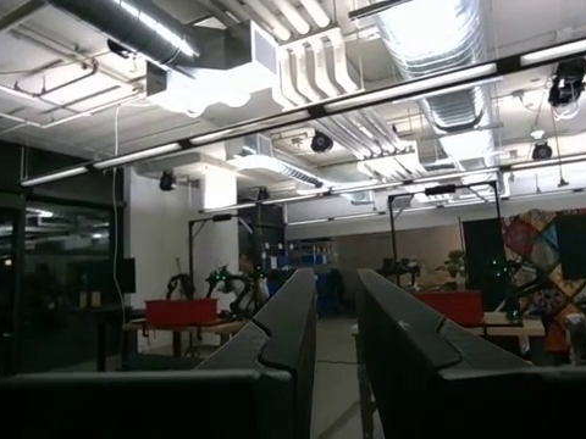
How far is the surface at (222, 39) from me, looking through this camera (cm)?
272.7 cm
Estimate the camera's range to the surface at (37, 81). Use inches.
140.7 in
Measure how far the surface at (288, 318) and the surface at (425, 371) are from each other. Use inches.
1.0 in
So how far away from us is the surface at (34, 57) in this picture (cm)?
326.6 cm
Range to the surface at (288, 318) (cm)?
7.5 cm
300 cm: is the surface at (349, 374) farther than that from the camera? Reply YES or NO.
YES
